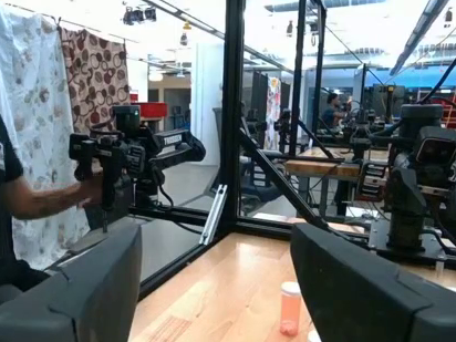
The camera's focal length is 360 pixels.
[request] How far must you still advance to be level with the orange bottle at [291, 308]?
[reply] 26.2 centimeters.
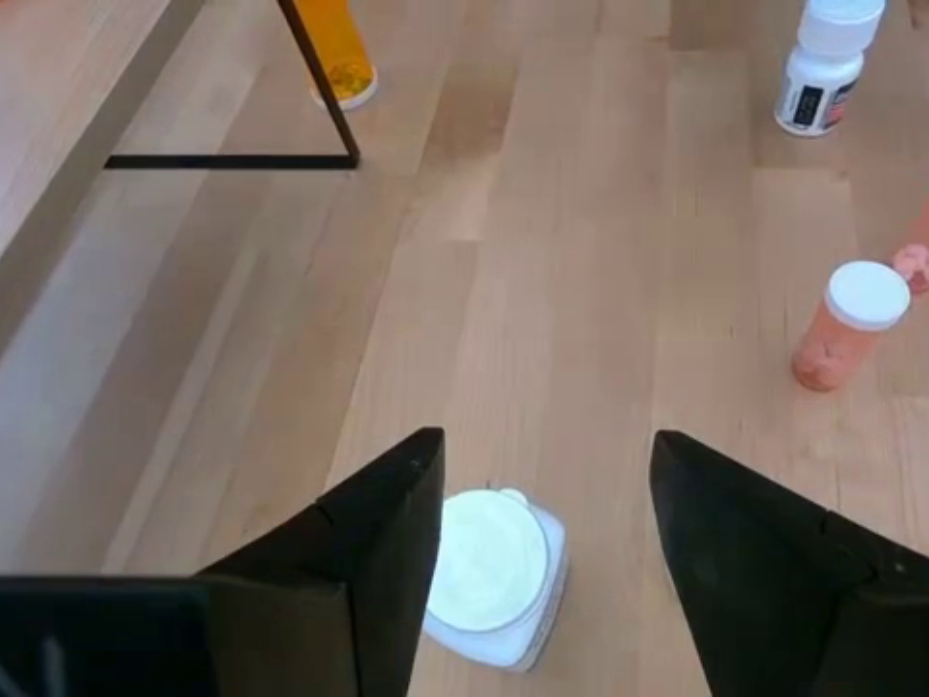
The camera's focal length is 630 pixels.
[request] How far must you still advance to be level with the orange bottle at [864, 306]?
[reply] 12.3 centimeters.
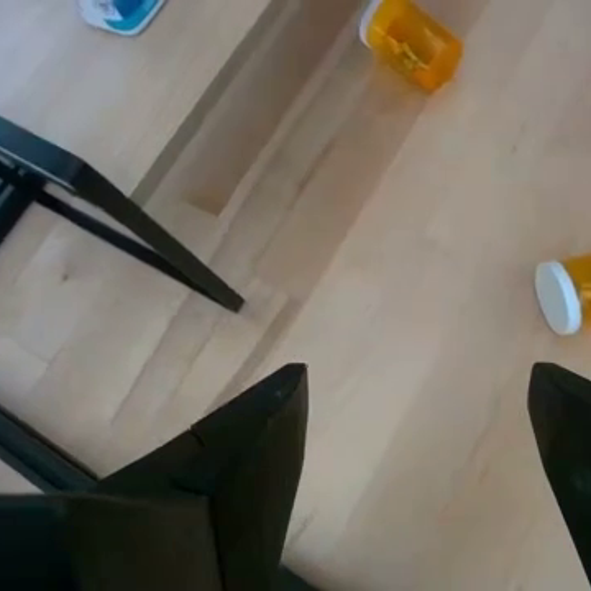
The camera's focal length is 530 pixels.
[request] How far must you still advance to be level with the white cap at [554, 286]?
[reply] 19.7 centimeters.
